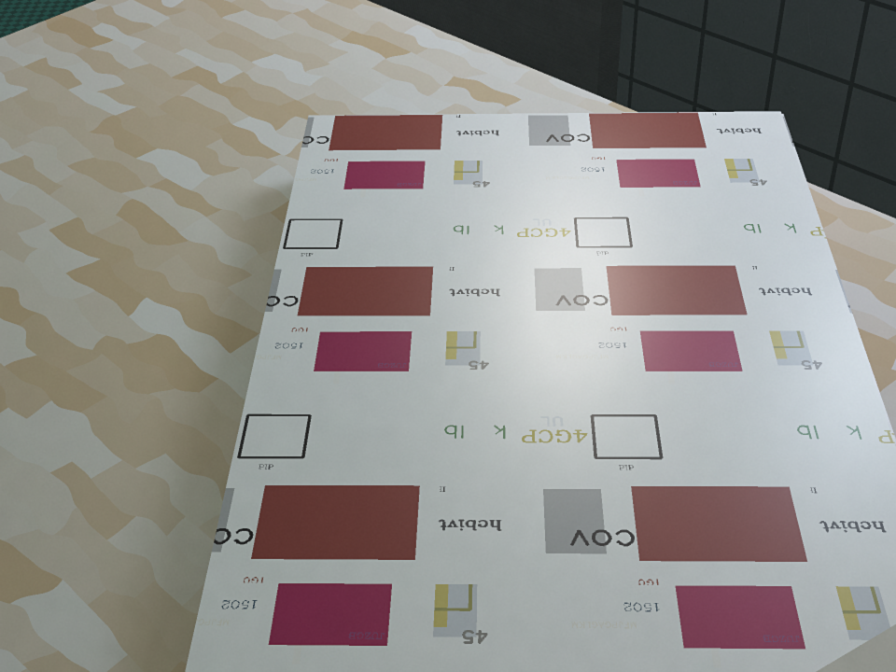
the point at 98,43 depth: 20.3 inches.
camera proximity the point at 199,620 vs the point at 347,140: The point at 199,620.
the point at 308,511 observed depth: 11.3 inches.
distant one of the point at 449,147, the point at 124,35: The point at 124,35.
distance between the point at 98,43 and the point at 347,140: 6.4 inches.
the point at 778,122 range from camera: 16.2 inches.
